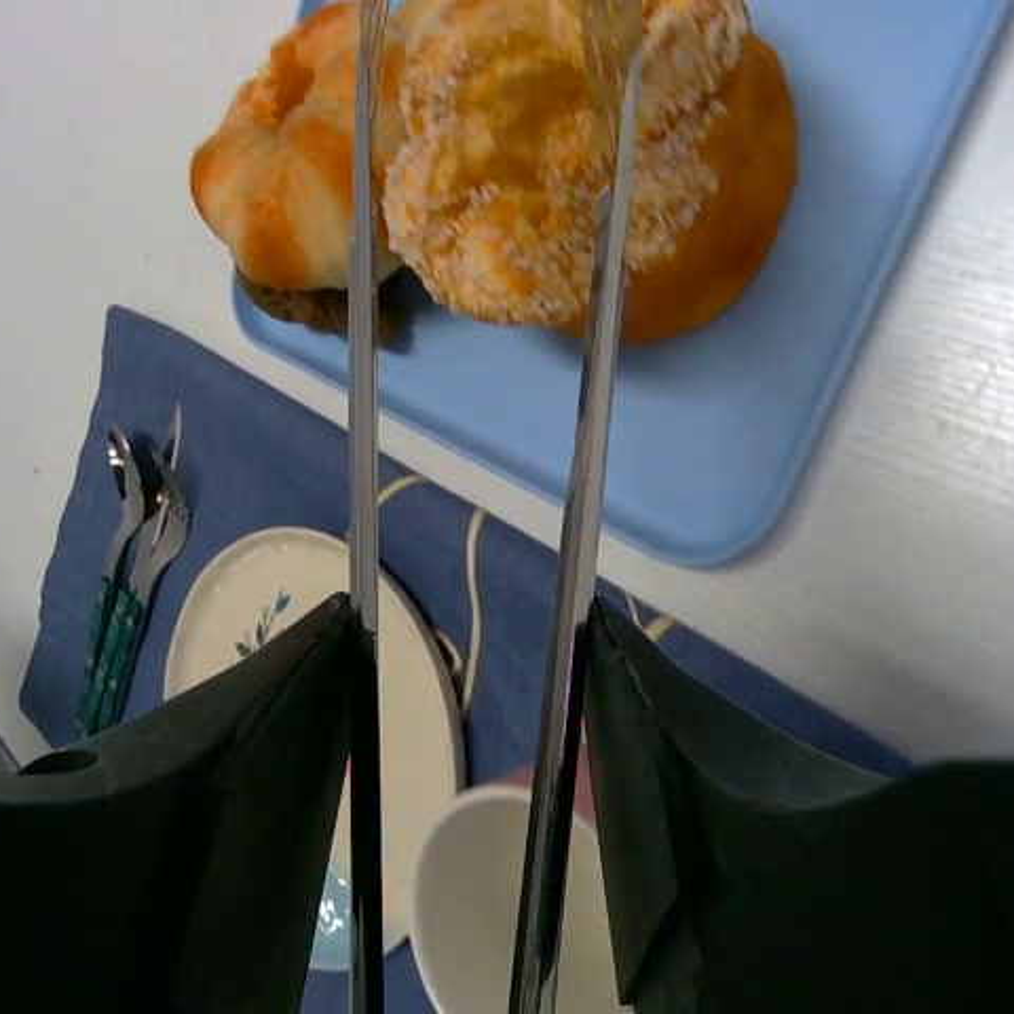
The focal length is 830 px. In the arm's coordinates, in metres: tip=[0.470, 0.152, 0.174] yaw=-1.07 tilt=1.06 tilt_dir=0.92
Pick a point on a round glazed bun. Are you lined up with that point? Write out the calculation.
Round glazed bun: pixel (275, 167)
Going straight down, the gripper lands at: (765, 585)
Offset right in the picture ~ -0.145 m
Offset up in the picture ~ 0.147 m
Picture right, in the arm's axes = (cos(yaw), sin(yaw)) = (cos(-1.07), sin(-1.07)) = (0.480, -0.877)
Picture up, in the arm's axes = (-sin(yaw), cos(yaw)) = (0.877, 0.480)
Move = offset right * picture right + offset up * picture up = -0.145 * (0.480, -0.877) + 0.147 * (0.877, 0.480) = (0.059, 0.198) m
Target = tip + move = (0.470, 0.152) + (0.059, 0.198) = (0.529, 0.350) m
Length of the move = sqrt(0.059**2 + 0.198**2) = 0.207 m
Lined up (within 0.02 m)? 0.207 >= 0.02, so no
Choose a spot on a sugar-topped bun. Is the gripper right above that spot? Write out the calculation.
Sugar-topped bun: pixel (560, 159)
Going straight down, the gripper lands at: (765, 585)
Offset right in the picture ~ -0.039 m
Offset up in the picture ~ 0.130 m
Picture right, in the arm's axes = (cos(yaw), sin(yaw)) = (cos(-1.07), sin(-1.07)) = (0.480, -0.877)
Picture up, in the arm's axes = (-sin(yaw), cos(yaw)) = (0.877, 0.480)
Move = offset right * picture right + offset up * picture up = -0.039 * (0.480, -0.877) + 0.130 * (0.877, 0.480) = (0.095, 0.097) m
Target = tip + move = (0.470, 0.152) + (0.095, 0.097) = (0.565, 0.249) m
Length of the move = sqrt(0.095**2 + 0.097**2) = 0.136 m
Lined up (within 0.02 m)? 0.136 >= 0.02, so no
